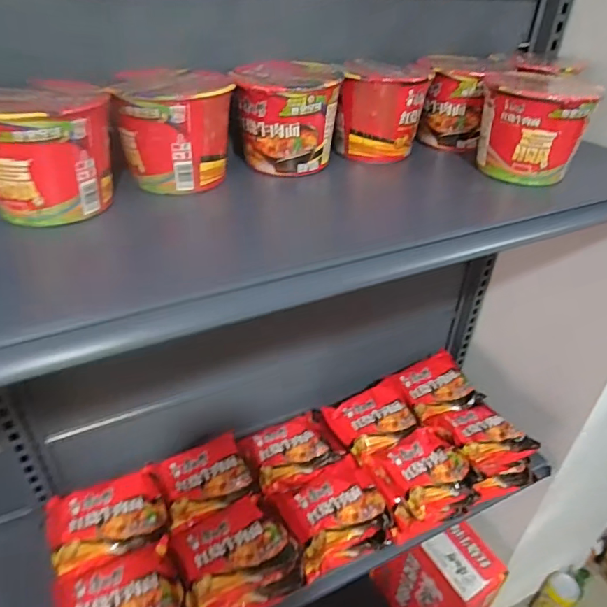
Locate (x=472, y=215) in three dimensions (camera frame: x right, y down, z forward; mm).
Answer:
(232, -121, 675)

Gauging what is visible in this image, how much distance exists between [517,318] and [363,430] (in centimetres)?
40.5

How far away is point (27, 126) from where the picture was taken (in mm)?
405

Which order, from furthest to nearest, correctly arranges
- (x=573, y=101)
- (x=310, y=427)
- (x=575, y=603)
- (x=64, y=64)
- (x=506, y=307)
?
(x=575, y=603)
(x=506, y=307)
(x=310, y=427)
(x=64, y=64)
(x=573, y=101)

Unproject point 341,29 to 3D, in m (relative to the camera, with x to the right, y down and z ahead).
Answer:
(0.053, -0.383, 0.686)

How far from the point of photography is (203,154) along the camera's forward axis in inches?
20.71

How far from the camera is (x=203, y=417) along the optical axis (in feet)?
3.32

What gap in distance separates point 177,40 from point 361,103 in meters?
0.26

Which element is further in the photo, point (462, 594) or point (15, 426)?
point (462, 594)

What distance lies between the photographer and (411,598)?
1.24m

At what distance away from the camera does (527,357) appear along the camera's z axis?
1.00m

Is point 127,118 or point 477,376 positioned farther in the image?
point 477,376

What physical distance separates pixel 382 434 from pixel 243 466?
248mm

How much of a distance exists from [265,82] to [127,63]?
214 millimetres

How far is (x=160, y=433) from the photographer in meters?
0.96

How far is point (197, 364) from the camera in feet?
3.31

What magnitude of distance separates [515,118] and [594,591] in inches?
55.86

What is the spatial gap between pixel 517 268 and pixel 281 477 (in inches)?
24.00

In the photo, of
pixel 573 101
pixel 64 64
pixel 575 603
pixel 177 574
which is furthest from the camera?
pixel 575 603

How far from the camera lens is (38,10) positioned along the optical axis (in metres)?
0.55

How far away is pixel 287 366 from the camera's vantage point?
42.84 inches

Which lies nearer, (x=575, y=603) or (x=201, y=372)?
(x=201, y=372)

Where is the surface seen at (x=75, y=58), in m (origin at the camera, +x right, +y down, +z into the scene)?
(-0.275, -0.296, 0.595)
